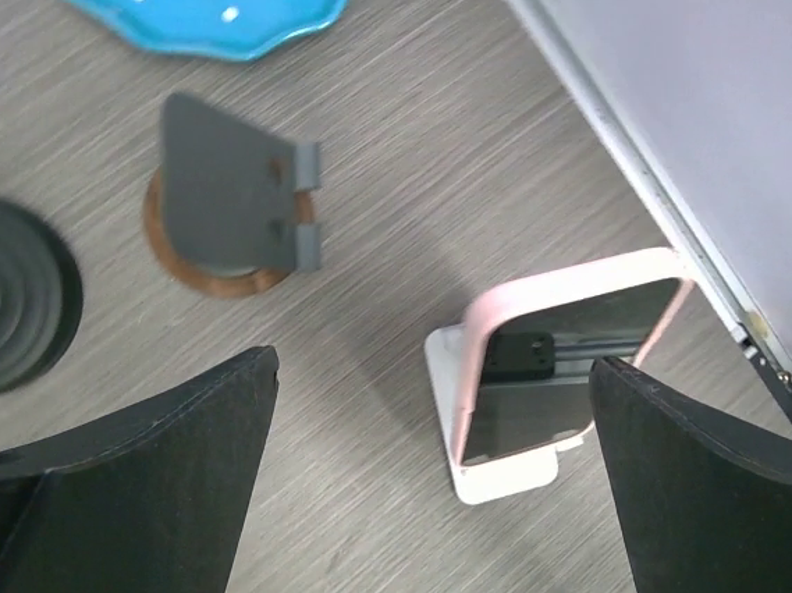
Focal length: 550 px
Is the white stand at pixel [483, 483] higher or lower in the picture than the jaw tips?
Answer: Lower.
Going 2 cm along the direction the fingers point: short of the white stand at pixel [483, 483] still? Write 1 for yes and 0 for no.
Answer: 1
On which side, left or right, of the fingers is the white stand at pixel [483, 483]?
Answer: Right.
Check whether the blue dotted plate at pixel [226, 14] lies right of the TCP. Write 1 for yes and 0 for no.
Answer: 0
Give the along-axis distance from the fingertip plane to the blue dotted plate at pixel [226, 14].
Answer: 9.4 in.
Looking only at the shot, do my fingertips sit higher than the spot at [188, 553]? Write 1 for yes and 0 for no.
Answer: 1.
